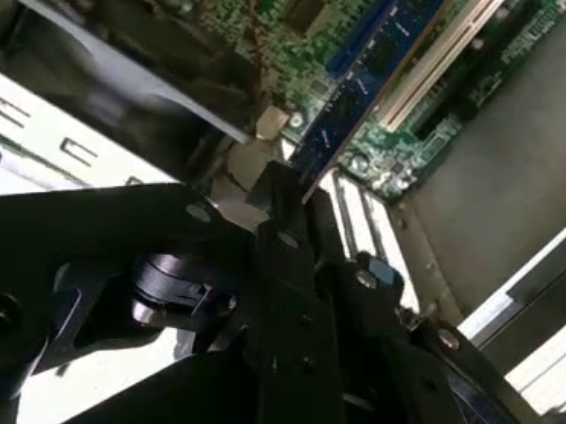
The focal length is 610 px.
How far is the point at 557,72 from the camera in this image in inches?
11.97

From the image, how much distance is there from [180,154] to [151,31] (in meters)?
0.058

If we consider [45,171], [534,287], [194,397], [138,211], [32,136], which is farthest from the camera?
[45,171]

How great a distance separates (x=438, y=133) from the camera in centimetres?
35.0

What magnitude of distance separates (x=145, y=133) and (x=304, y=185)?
68 mm

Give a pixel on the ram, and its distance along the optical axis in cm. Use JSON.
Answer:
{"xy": [388, 44], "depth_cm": 15.3}

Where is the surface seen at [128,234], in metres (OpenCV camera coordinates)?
(-0.025, 0.004, 0.095)

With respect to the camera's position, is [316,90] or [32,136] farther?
[316,90]

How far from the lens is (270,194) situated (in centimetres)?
14.3

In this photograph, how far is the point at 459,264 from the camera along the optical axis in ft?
0.950

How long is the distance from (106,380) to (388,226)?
0.242 m

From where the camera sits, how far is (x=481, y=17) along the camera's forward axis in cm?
30.7

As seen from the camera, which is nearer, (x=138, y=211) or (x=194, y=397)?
(x=194, y=397)

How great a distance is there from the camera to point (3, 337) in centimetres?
6.8

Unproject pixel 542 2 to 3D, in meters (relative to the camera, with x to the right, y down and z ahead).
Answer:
(0.133, -0.108, 0.316)

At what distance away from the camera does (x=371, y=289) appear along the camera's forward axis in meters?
0.123

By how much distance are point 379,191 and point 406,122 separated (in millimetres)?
45

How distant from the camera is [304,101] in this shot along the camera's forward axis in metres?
0.338
